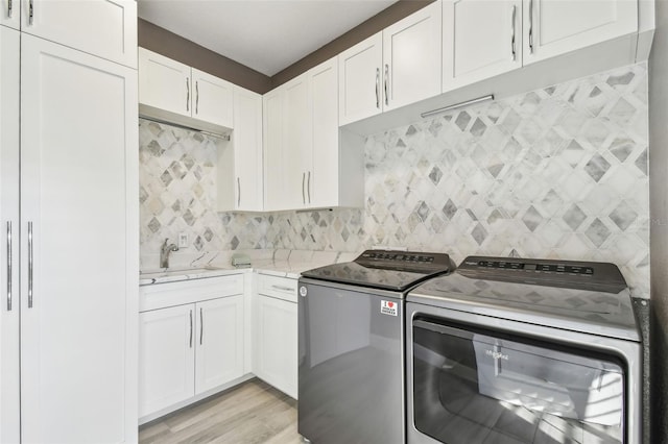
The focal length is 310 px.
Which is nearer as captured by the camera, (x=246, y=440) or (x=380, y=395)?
(x=380, y=395)

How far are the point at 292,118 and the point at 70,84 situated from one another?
4.56ft

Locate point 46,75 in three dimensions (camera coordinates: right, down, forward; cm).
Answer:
(-133, -68, 142)

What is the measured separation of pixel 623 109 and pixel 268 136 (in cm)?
234

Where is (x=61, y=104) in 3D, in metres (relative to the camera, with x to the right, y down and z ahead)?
(-1.29, -0.56, 1.46)

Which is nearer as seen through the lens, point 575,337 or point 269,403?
point 575,337

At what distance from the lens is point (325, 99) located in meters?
2.23

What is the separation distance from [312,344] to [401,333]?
1.94ft

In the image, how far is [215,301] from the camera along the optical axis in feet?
7.27

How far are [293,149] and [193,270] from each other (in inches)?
49.9

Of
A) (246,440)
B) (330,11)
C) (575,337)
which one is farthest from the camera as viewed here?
(330,11)

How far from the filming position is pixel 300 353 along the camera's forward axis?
1790 millimetres

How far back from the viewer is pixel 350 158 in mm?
2271

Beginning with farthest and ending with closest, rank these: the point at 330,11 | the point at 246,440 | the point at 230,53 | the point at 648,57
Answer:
1. the point at 230,53
2. the point at 330,11
3. the point at 246,440
4. the point at 648,57

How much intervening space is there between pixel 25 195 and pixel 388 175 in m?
1.98

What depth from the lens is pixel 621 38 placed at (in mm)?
1188

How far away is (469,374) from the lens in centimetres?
114

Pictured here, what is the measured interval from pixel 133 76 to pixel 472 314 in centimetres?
204

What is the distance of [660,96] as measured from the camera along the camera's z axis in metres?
1.05

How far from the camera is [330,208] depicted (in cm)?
256

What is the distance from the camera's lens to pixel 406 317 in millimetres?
1333

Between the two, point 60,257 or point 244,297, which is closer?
point 60,257

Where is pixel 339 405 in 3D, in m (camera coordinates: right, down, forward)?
(0.03, 0.94, 1.57)
